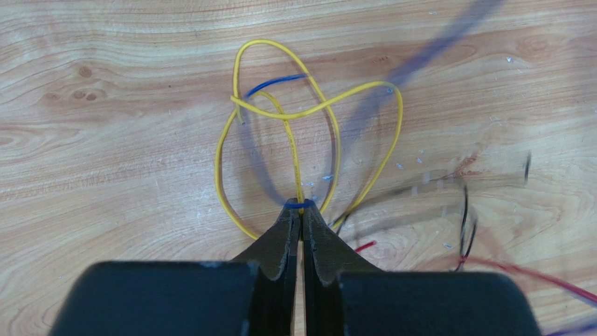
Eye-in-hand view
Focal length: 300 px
estimated depth of the wooden table @ (105, 140): 14.2 cm
the point at (523, 142) / the wooden table @ (105, 140) distance: 21.9 cm
sensor-to-point at (452, 186) distance: 16.7 cm
viewer distance to the point at (298, 85): 15.0 cm
camera-to-point at (174, 210) distance: 15.0 cm
